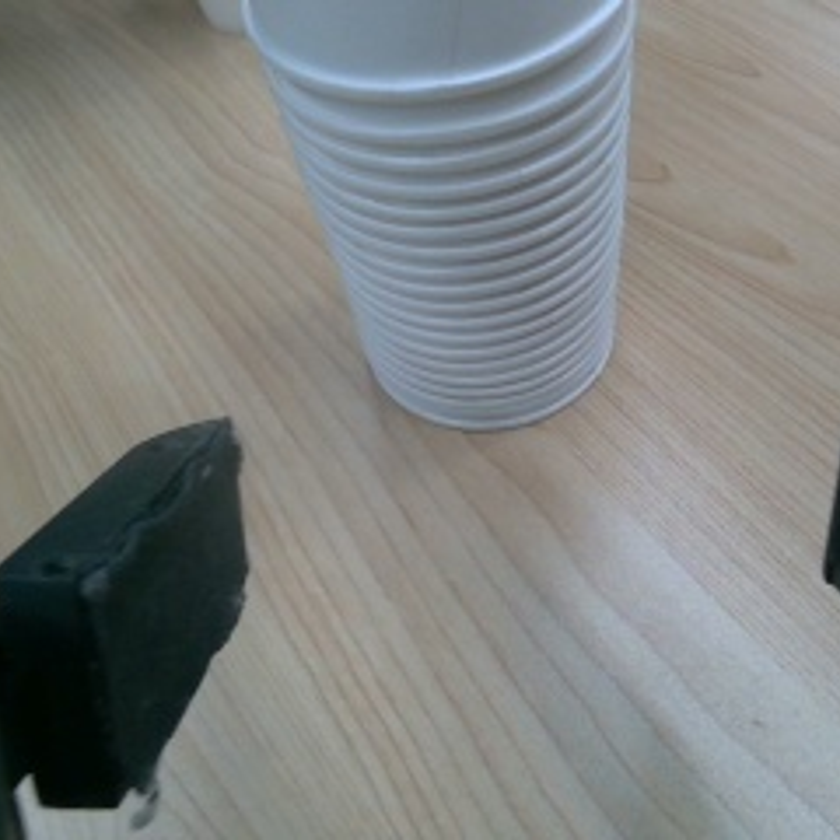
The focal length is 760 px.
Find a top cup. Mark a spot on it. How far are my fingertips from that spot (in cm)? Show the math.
Where the fingertips would meet: pixel (534, 464), depth ≈ 11.2 cm
Top cup: pixel (376, 50), depth ≈ 12.0 cm
Forward = object depth - fingertip depth = 12.0 - 11.2 = 0.8 cm
Right of the fingertips ≈ -2.4 cm
Down from the fingertips ≈ -6.5 cm
Distance = √(forward² + right² + down²) = √(0.8² + (-2.4)² + (-6.5)²) = 7.0 cm
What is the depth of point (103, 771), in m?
0.067
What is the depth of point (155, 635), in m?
0.072
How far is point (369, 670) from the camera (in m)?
0.175
